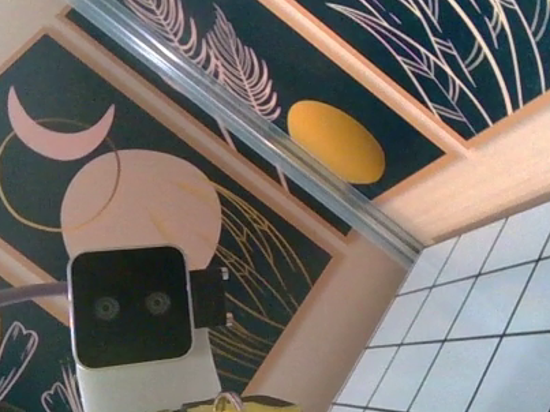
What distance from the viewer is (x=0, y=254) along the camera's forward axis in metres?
0.77

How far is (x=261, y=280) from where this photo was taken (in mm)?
876

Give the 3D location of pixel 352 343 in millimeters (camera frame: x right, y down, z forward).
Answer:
(128, 227, 887)

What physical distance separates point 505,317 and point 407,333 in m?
0.19

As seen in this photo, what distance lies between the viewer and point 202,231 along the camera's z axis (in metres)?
0.87

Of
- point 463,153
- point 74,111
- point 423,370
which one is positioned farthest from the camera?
point 74,111

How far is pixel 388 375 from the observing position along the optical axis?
706 millimetres

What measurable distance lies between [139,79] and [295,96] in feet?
0.90

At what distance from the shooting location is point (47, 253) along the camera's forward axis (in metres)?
0.79

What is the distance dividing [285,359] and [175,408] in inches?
26.89

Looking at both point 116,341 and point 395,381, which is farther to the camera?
point 395,381

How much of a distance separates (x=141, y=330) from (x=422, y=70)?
56.4 cm

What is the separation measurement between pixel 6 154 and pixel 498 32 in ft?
2.26

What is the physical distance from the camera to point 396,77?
0.69 m

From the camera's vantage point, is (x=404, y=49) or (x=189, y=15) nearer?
(x=404, y=49)

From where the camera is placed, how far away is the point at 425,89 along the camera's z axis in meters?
0.68

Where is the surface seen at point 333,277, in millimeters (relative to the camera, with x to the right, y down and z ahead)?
(98, 122, 915)

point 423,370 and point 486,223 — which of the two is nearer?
point 423,370

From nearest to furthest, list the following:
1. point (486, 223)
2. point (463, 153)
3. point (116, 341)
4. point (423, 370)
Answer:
point (116, 341) < point (423, 370) < point (463, 153) < point (486, 223)

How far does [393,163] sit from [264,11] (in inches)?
11.32

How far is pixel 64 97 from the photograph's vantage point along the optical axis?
863mm

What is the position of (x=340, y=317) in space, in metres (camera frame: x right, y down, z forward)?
(0.108, 0.186, 0.896)

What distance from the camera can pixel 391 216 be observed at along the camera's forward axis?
0.94 m
